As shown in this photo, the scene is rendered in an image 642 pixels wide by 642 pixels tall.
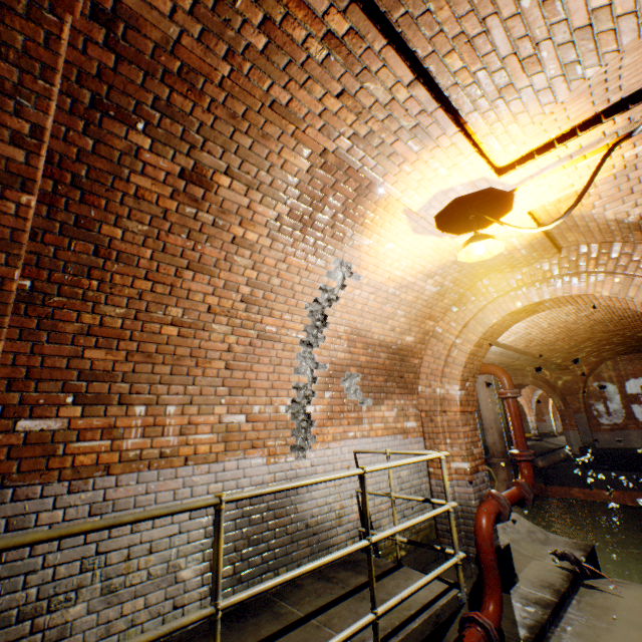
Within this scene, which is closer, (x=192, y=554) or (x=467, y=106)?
(x=467, y=106)

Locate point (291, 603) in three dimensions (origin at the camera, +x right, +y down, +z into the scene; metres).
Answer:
(-0.28, 2.68, 3.04)

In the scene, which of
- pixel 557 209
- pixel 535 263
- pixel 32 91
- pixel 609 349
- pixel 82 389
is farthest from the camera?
pixel 609 349

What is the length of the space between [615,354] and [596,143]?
16.7 m

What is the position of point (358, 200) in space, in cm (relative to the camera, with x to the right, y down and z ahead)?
(39, -126, 334)

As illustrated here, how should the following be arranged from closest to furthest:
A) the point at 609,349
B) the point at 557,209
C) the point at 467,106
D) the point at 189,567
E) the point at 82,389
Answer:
the point at 467,106 → the point at 82,389 → the point at 189,567 → the point at 557,209 → the point at 609,349

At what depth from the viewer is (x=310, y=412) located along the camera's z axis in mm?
4152

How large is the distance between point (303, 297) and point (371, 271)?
1.02 metres

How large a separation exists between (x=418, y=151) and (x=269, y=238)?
62.2 inches

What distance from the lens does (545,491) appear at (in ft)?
48.3

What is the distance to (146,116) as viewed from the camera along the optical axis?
223 cm

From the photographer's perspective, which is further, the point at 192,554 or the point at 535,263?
the point at 535,263

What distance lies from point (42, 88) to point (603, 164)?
13.4 feet

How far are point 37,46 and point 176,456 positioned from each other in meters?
2.99

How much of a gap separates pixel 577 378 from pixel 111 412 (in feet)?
63.5

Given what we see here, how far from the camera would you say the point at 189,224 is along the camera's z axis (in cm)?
283

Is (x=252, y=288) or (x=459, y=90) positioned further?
(x=252, y=288)

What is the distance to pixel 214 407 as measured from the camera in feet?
10.9

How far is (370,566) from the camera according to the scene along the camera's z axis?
7.97 feet

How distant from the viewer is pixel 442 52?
206 cm

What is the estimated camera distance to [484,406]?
15.3 m

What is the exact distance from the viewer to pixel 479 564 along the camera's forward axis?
3768 millimetres

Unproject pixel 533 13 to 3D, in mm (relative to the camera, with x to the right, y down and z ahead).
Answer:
(1148, -1664, 1737)
